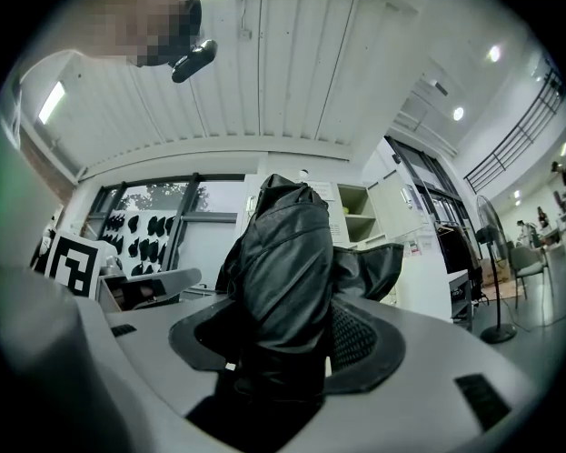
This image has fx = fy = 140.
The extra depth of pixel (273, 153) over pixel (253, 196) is 0.9 metres.
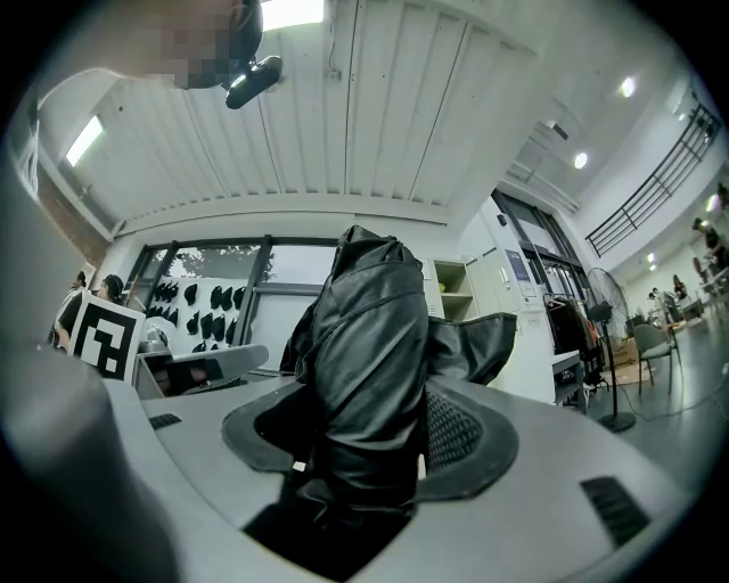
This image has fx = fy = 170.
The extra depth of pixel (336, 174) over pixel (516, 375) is 0.6 metres.
